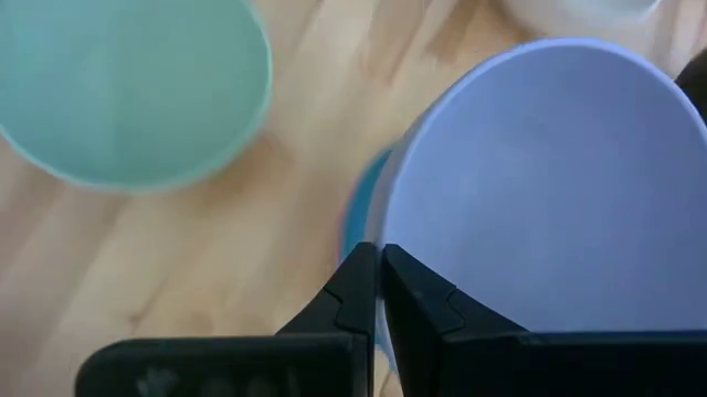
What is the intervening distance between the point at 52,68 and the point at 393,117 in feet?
0.776

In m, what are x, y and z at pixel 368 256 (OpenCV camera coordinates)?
(0.004, 0.015, 0.094)

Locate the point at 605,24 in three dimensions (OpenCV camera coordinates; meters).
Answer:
(0.214, -0.146, 0.301)

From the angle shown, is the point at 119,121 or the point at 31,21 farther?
the point at 119,121

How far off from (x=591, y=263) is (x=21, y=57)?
1.017ft

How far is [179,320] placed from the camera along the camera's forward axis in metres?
0.247

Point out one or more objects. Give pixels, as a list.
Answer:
- blue bowl [361, 216]

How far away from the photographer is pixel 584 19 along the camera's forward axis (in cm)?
29.9

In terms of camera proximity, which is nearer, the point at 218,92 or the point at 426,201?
the point at 426,201

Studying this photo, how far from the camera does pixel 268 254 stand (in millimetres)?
267

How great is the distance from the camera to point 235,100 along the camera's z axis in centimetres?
24.4

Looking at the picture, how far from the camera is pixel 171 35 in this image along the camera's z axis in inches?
9.80

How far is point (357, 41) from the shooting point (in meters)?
0.312

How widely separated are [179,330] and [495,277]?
21.1 centimetres

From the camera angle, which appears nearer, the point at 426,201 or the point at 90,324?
the point at 426,201

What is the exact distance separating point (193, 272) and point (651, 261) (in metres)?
0.258

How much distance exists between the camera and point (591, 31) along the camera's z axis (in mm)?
324

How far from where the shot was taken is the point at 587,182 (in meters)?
0.147
